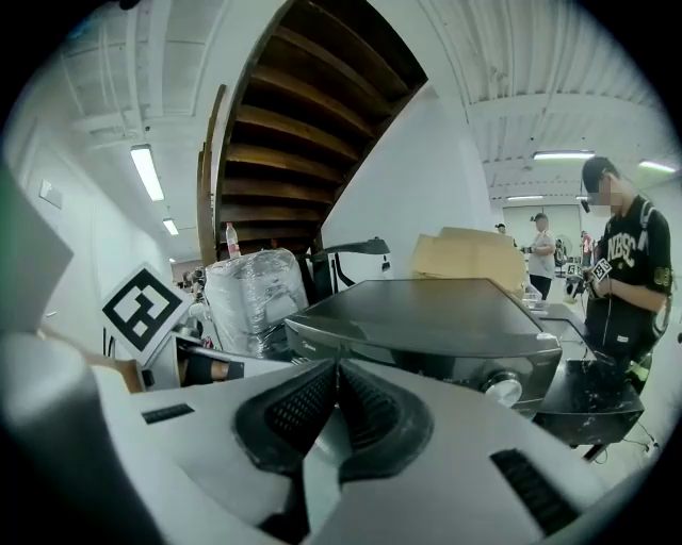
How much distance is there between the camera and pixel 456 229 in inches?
41.49

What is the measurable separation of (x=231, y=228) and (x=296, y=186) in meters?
0.813

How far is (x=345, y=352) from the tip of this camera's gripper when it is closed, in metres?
0.209

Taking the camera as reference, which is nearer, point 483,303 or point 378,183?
point 483,303

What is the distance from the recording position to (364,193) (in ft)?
4.899

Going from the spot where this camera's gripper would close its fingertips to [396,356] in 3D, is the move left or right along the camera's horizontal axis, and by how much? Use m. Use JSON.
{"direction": "right", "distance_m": 0.095}

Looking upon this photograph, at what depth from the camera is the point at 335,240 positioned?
1895mm

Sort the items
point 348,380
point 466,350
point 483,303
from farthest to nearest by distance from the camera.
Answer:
point 483,303 > point 466,350 > point 348,380

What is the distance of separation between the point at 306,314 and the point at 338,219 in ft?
5.109

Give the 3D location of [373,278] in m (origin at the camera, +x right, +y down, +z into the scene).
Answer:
(0.241, 0.004, 1.197)

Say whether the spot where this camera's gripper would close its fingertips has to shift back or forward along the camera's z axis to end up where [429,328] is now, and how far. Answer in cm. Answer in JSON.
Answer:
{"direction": "forward", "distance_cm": 16.4}

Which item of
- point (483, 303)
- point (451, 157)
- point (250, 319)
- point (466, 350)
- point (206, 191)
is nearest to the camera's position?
point (466, 350)

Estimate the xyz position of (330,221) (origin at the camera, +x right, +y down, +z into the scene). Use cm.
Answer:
(-12.8, -67.5, 187.4)

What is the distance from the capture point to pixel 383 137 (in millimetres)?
1199

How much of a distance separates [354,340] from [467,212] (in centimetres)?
135.4

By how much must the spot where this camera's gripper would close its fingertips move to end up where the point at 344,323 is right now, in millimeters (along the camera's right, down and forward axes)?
(14, 49, 248)

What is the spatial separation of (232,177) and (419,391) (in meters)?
1.499

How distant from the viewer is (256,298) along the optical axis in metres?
0.770

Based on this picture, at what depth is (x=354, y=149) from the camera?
4.325 feet

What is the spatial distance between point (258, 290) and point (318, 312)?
1.619ft

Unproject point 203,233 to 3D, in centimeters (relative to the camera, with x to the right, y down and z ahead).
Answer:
(-129.0, -41.4, 120.0)

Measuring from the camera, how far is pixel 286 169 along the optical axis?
1116 mm

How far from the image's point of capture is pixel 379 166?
1.314 meters

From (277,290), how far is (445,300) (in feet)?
2.568

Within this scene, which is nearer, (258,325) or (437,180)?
(258,325)

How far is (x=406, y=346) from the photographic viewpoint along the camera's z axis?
0.232 m

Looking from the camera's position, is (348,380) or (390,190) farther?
(390,190)
